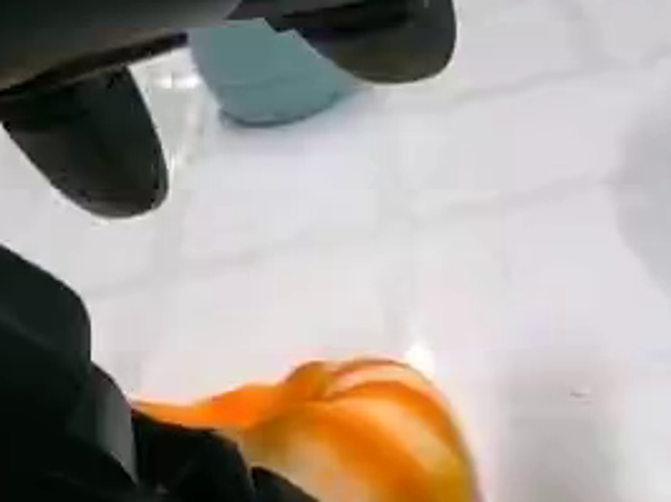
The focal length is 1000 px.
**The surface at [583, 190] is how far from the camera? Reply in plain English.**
Close to 13.5 inches.

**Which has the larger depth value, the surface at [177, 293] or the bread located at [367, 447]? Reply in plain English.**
That's the surface at [177, 293].

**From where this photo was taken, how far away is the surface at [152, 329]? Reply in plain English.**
Roughly 13.4 inches from the viewpoint.

